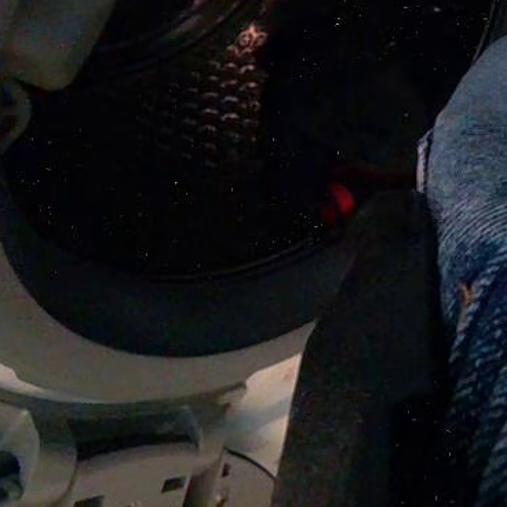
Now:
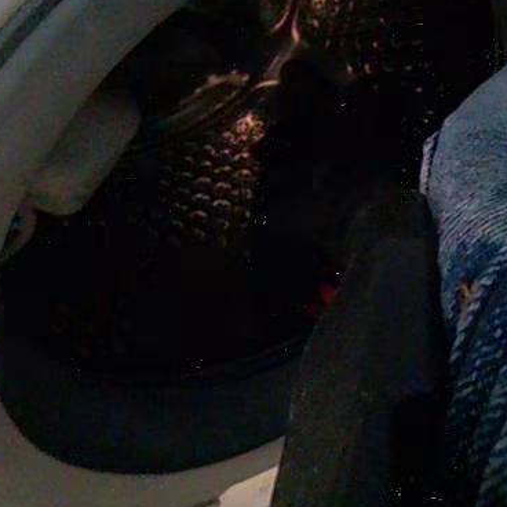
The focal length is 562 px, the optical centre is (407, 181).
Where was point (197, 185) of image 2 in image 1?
[205, 100]
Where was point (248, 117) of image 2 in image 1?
[251, 29]
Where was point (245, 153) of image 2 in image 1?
[251, 66]
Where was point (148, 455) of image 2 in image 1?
[169, 340]
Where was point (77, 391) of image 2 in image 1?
[95, 282]
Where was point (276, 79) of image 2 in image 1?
out of view
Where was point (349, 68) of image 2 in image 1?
out of view
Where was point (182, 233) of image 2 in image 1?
[193, 147]
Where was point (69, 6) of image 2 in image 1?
out of view
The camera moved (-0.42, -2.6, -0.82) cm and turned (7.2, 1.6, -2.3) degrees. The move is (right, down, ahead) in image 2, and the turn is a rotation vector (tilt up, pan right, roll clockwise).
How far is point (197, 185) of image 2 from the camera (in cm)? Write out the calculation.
Match in image 1: (205, 100)
Lens distortion: small
With the camera's turn undone = (205, 100) rotated by (-7.2, -1.6, 2.3) degrees = (191, 162)
Disparity in y = 162 - 185 = -23 px
Pixels from centre = 162 - 181 = -19 px
Depth = (focal length * move down - pixels from centre * move ahead) / disparity = (562 * (-2.6) - (-19) * (-0.82)) / (-23) = (-1461.2 - 15.58) / (-23) = -1476.78 / (-23) = 64.2 cm
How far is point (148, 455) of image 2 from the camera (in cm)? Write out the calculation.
Match in image 1: (169, 340)
Lens distortion: small
With the camera's turn undone = (169, 340) rotated by (-7.2, -1.6, 2.3) degrees = (131, 411)
Disparity in y = 411 - 455 = -44 px
Pixels from centre = 411 - 181 = 230 px
Depth = (focal length * move down - pixels from centre * move ahead) / disparity = (562 * (-2.6) - 230 * (-0.82)) / (-44) = (-1461.2 - (-188.6)) / (-44) = -1272.6 / (-44) = 28.9 cm
